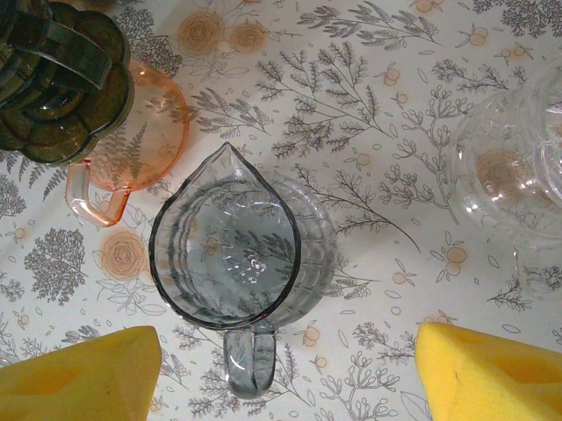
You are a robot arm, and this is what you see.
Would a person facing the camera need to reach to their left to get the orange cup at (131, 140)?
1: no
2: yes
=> 1: no
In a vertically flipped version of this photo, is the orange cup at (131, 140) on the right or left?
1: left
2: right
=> 1: left
